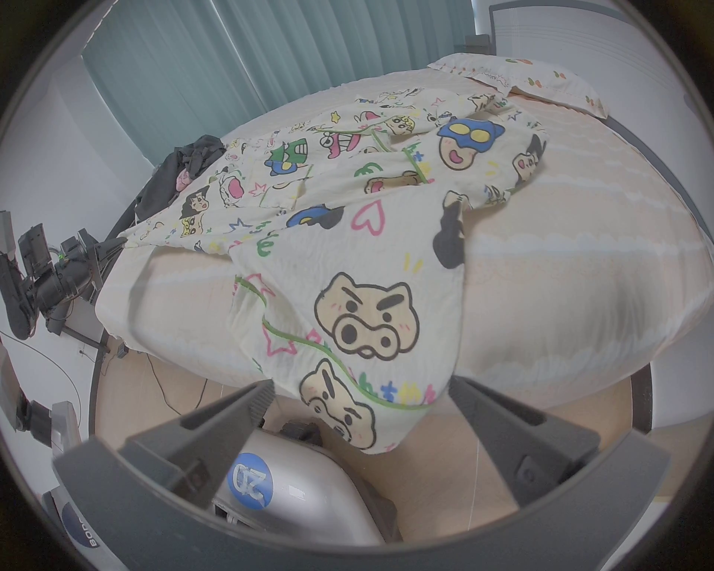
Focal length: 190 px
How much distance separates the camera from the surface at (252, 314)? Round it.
0.12 m.
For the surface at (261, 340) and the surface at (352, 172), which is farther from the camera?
The surface at (352, 172).
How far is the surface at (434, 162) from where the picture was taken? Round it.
0.12 m.
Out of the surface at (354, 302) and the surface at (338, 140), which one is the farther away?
The surface at (338, 140).
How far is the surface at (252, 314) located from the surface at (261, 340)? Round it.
0.02 m.
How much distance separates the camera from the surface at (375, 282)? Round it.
0.10 m.
